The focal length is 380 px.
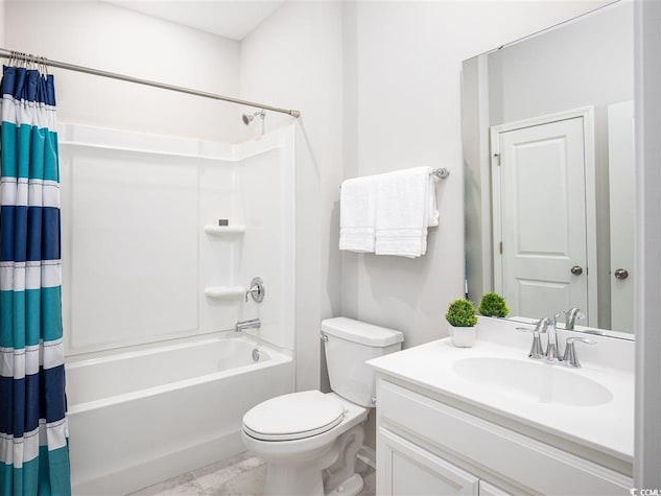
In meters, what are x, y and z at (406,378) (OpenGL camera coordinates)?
(0.25, -0.43, -1.25)

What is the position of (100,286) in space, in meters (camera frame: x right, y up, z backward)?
(-1.44, -0.24, -2.41)

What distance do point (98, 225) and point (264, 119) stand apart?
1271 millimetres

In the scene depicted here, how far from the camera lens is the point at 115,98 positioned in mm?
2525

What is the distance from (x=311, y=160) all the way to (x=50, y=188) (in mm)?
1279

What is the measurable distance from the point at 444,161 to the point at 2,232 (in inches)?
74.6

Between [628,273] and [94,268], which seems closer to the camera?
[628,273]

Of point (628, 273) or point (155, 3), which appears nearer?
point (628, 273)

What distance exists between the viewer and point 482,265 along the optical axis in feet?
5.38

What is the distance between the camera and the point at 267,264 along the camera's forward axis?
2531 mm

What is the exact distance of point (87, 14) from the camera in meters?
2.44

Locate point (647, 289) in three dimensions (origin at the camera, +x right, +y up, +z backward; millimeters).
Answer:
(311, -41, -377)

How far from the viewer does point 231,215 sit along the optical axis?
9.64ft

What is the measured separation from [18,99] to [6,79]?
8 cm

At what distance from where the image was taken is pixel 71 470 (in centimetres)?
172

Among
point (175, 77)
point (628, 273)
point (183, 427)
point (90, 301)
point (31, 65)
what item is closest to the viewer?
point (628, 273)

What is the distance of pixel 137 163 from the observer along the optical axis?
2.54 metres

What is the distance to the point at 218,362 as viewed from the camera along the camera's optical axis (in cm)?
276

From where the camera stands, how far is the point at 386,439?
136cm

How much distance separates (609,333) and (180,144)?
104 inches

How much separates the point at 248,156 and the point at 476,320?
197cm

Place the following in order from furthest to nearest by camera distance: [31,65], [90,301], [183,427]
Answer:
[90,301] → [183,427] → [31,65]

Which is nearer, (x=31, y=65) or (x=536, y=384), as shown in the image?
(x=536, y=384)
